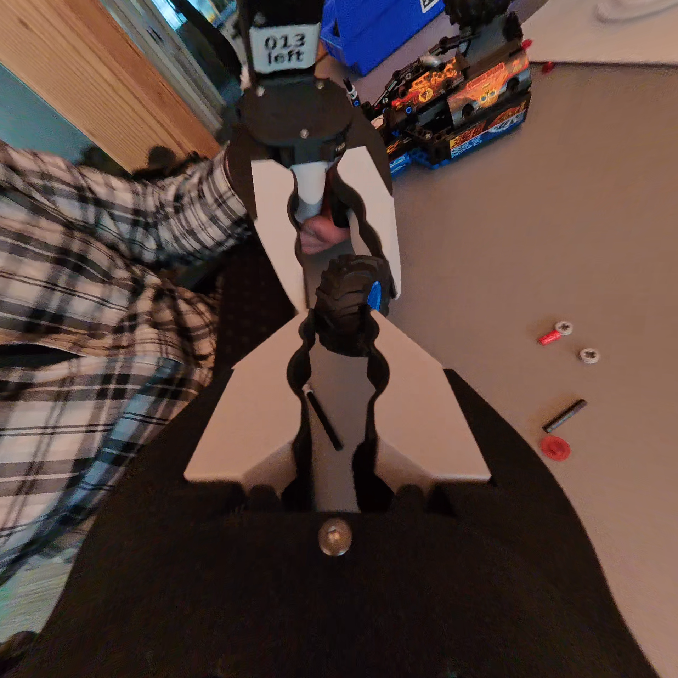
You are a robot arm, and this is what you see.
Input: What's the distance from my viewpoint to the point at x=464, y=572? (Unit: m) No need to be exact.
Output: Depth: 0.05 meters.
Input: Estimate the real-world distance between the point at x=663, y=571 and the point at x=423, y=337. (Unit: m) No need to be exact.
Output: Close to 0.15 meters.
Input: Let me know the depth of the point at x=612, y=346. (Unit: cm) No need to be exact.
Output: About 15 centimeters.
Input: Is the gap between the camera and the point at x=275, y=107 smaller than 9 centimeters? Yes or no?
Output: No.
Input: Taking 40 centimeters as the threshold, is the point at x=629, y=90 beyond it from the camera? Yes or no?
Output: No.
